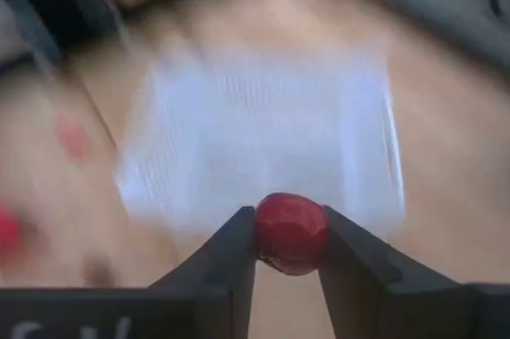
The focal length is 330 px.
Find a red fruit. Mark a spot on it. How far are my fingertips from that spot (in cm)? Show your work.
Where the fingertips would meet: pixel (287, 216), depth ≈ 10.9 cm
Red fruit: pixel (291, 225), depth ≈ 8.8 cm
Ahead = object depth − fingertip depth = 8.8 − 10.9 = -2.1 cm
Right of the fingertips ≈ -0.1 cm
Down from the fingertips ≈ -0.1 cm
Distance = √(ahead² + right² + down²) = √((-2.1)² + (-0.1)² + (-0.1)²) = 2.1 cm
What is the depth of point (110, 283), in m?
0.281
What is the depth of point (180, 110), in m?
0.385
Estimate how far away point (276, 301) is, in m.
0.262
